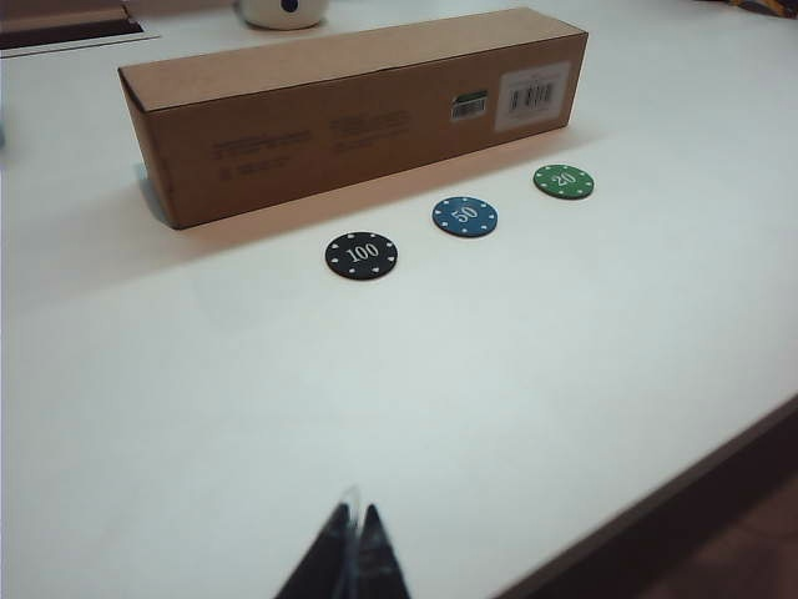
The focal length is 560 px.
Scanning sideways across the image, starting from which edge, left or right, would the box seen at (245,130) turn up sooner?
=> left
If I push the box seen at (245,130) from its left side, will it move away from the centre or toward the centre of the photo?
=> toward the centre
